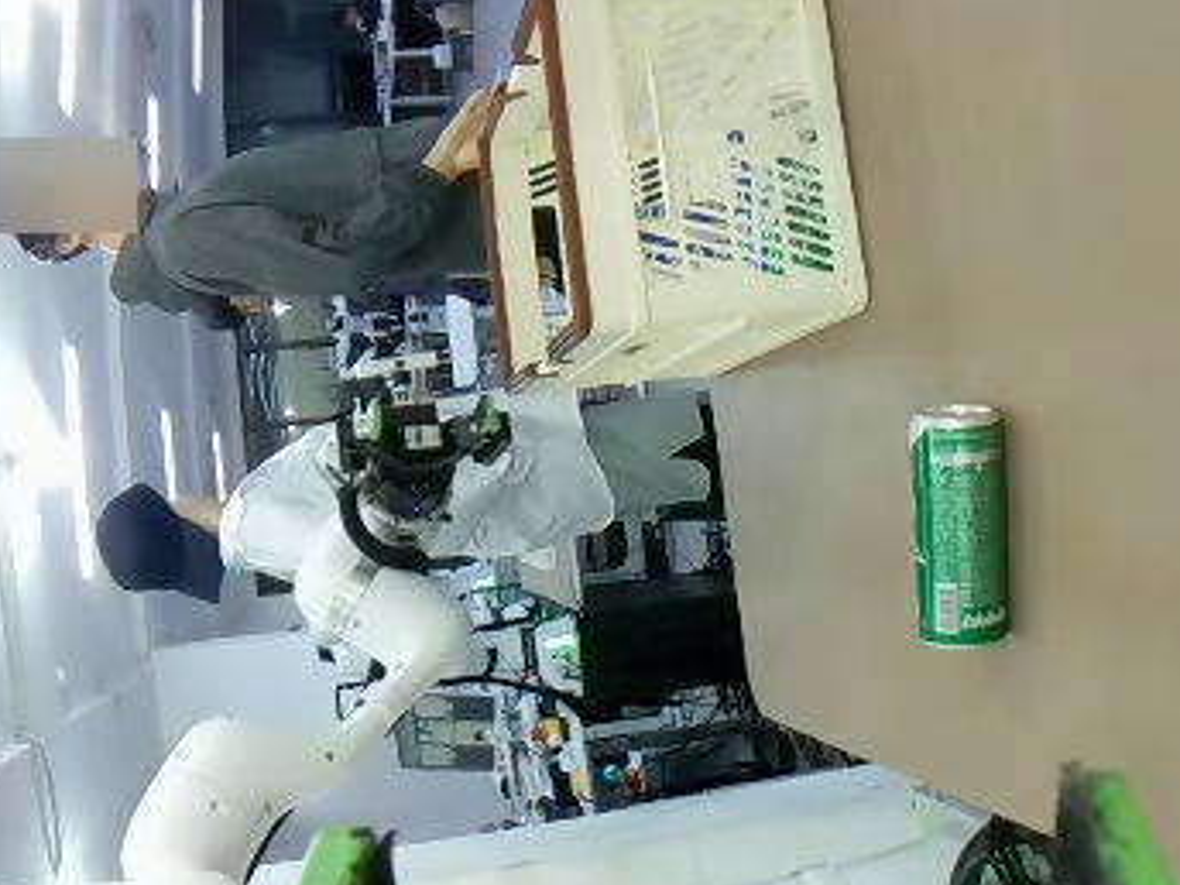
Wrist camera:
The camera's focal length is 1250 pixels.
Looking at the green can at <958, 444>, how wide is it? No need to be exact. Write numbers in words.
Answer:
five centimetres
When you look at this photo, can you tell me which of the two, the basket at <660, 135> or the green can at <958, 444>, is positioned farther away from the camera that took it?
Answer:
the basket
How long is the green can at <958, 444> at its longest point? No need to be exact. Write numbers in words.
Answer:
thirteen centimetres
